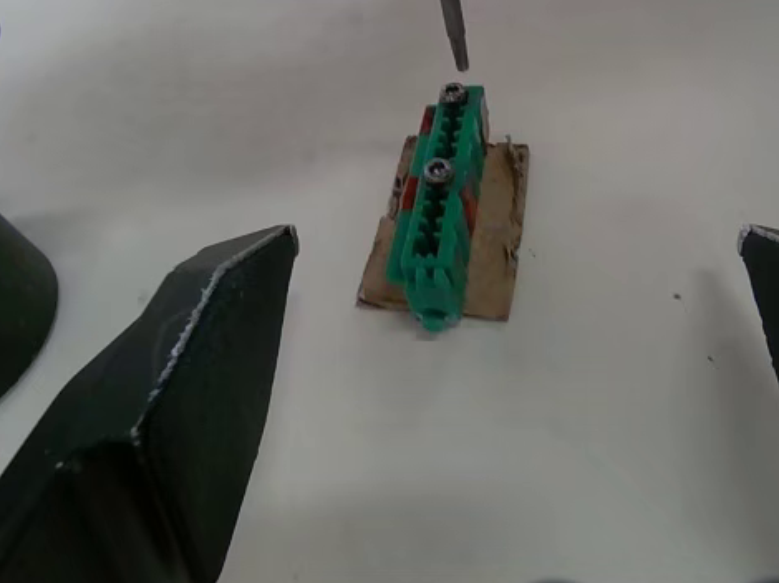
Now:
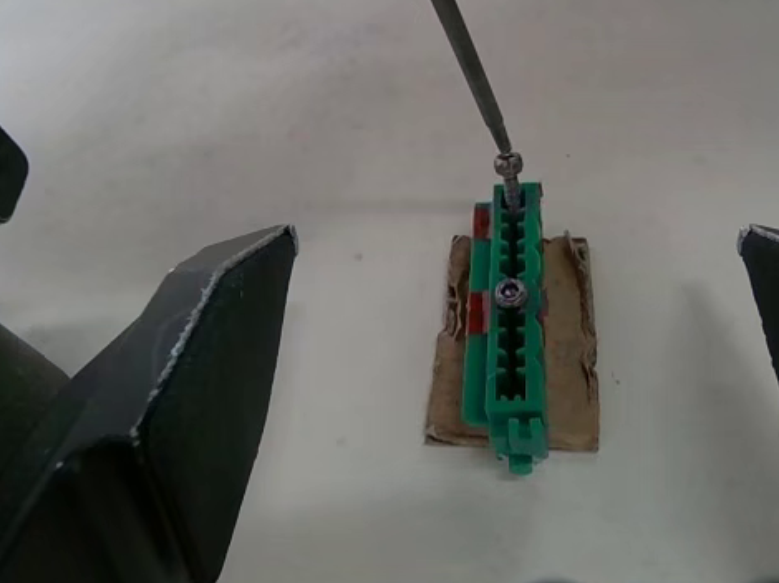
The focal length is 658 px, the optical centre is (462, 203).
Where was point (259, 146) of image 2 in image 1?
[231, 71]
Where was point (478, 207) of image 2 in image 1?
[427, 109]
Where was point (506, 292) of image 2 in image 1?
[434, 170]
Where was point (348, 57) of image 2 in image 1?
out of view
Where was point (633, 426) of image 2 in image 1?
[550, 300]
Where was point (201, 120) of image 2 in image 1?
[179, 49]
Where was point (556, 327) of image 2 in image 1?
[485, 215]
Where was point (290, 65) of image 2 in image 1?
[265, 2]
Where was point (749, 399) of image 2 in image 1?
[655, 277]
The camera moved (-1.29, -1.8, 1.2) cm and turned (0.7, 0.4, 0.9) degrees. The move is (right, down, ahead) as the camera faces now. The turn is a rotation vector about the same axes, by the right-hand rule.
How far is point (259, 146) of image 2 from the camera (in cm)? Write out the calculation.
In image 1: (231, 71)
Lens distortion: small
With the camera's turn undone = (231, 71) rotated by (-0.7, -0.4, -0.9) degrees = (224, 83)
Parallax in y = 83 - 146 = -63 px
Pixels from centre = 83 - 203 = -120 px
Depth = (focal length × move down - pixels from centre × move ahead) / parallax = (658 × (-1.8) - (-120) × 1.2) / (-63) = (-1184.4 - (-144)) / (-63) = -1040.4 / (-63) = 16.5 cm
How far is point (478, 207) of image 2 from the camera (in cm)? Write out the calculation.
In image 1: (427, 109)
Lens distortion: small
With the camera's turn undone = (427, 109) rotated by (-0.7, -0.4, -0.9) degrees = (421, 118)
Parallax in y = 118 - 207 = -89 px
Pixels from centre = 118 - 203 = -85 px
Depth = (focal length × move down - pixels from centre × move ahead) / parallax = (658 × (-1.8) - (-85) × 1.2) / (-89) = (-1184.4 - (-102)) / (-89) = -1082.4 / (-89) = 12.2 cm
